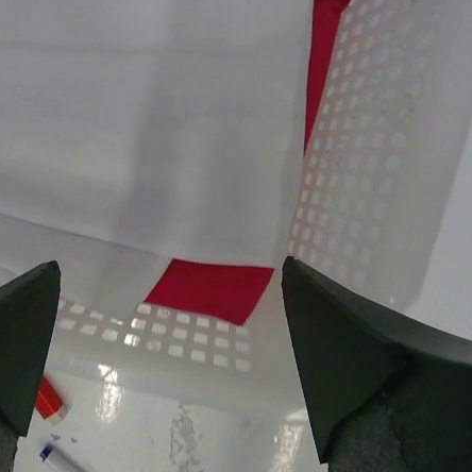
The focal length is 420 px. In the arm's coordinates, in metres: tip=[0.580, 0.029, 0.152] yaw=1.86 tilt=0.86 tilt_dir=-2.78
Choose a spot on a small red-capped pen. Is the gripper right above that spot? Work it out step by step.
Small red-capped pen: pixel (51, 407)
Spot straight below the gripper: (181, 252)
Gap right in the image: about -0.093 m
Gap up in the image: about -0.113 m
Image right, in the arm's axes = (cos(yaw), sin(yaw)) = (cos(1.86), sin(1.86)) = (-0.285, 0.958)
Image up, in the arm's axes = (-sin(yaw), cos(yaw)) = (-0.958, -0.285)
Move = gap right * image right + gap up * image up = -0.093 * (-0.285, 0.958) + (-0.113) * (-0.958, -0.285) = (0.135, -0.057) m
New position = tip + move = (0.580, 0.029) + (0.135, -0.057) = (0.715, -0.028) m
Length of the move = sqrt(0.135^2 + (-0.057)^2) = 0.147 m
Lined up (within 0.02 m)? 0.147 >= 0.02, so no
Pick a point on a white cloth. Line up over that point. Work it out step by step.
White cloth: pixel (98, 116)
Spot straight below the gripper: (181, 252)
Gap right in the image: about -0.042 m
Gap up in the image: about 0.069 m
Image right, in the arm's axes = (cos(yaw), sin(yaw)) = (cos(1.86), sin(1.86)) = (-0.285, 0.958)
Image up, in the arm's axes = (-sin(yaw), cos(yaw)) = (-0.958, -0.285)
Move = gap right * image right + gap up * image up = -0.042 * (-0.285, 0.958) + 0.069 * (-0.958, -0.285) = (-0.054, -0.060) m
New position = tip + move = (0.580, 0.029) + (-0.054, -0.060) = (0.526, -0.031) m
Length of the move = sqrt((-0.054)^2 + (-0.060)^2) = 0.081 m
Already lined up (within 0.02 m)? 0.081 >= 0.02, so no
